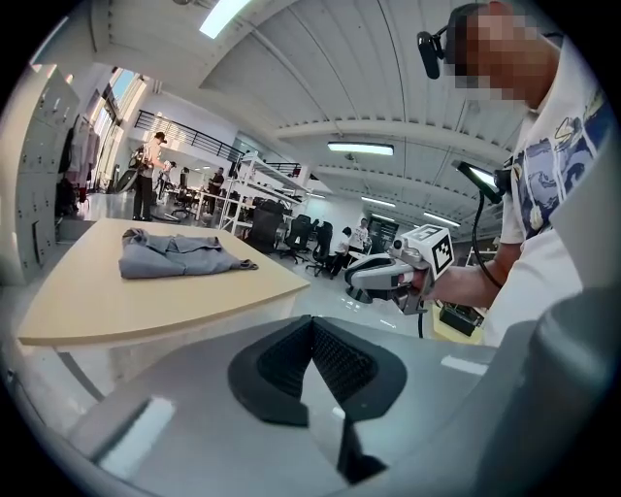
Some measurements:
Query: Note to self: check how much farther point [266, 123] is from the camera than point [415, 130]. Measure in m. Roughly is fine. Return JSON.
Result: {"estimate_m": 1.1}
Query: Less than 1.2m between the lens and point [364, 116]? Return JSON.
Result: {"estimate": false}
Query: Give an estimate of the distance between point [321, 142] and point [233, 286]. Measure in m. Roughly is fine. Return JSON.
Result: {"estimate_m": 3.5}
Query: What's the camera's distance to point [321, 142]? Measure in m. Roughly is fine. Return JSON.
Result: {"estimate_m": 2.9}
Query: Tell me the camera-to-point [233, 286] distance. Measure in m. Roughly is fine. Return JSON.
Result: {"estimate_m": 0.5}
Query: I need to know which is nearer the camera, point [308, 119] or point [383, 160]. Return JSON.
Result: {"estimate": "point [308, 119]"}
